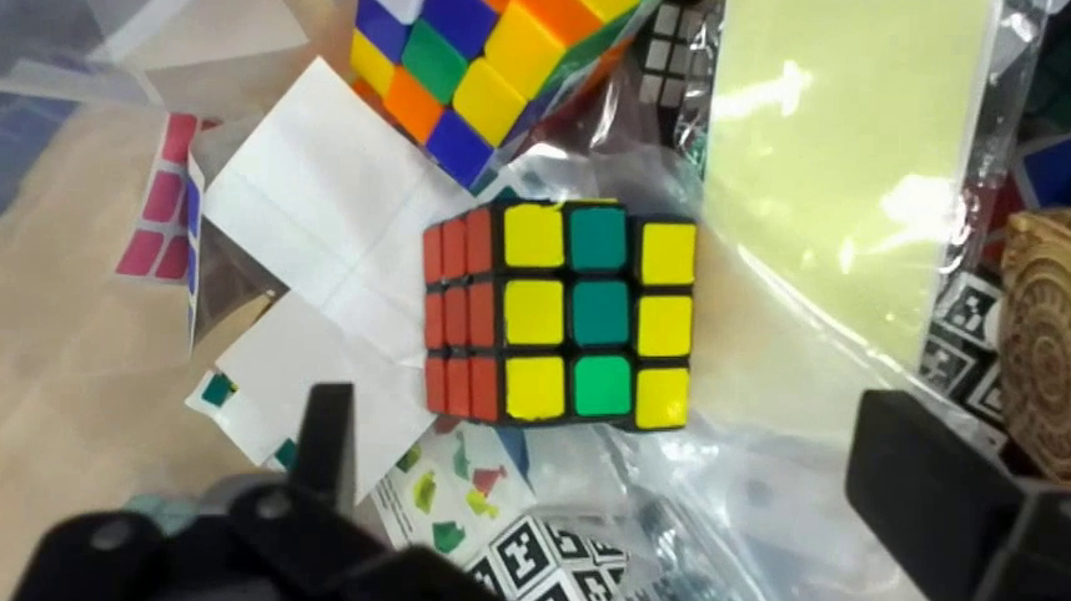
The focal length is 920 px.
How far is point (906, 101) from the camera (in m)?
0.21
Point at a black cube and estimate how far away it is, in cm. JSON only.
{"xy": [562, 313], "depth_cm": 22.5}
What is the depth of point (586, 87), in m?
0.26
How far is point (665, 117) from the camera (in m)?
0.26
